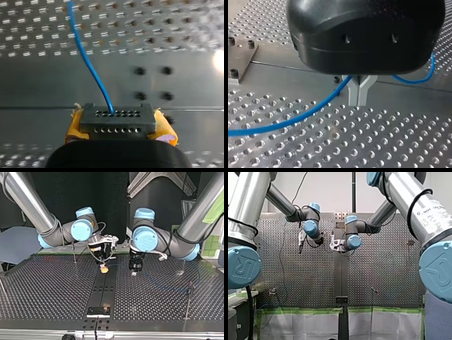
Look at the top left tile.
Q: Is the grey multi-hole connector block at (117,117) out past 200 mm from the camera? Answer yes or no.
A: No
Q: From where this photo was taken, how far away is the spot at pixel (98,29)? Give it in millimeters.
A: Depth: 246 mm.
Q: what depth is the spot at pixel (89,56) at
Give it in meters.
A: About 0.253 m from the camera.
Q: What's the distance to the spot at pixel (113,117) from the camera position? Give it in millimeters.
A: It's roughly 117 mm from the lens.
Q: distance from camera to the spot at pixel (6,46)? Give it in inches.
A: Its depth is about 10.5 in.
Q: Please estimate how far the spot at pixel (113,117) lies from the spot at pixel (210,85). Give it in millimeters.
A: Somewhere around 164 mm.
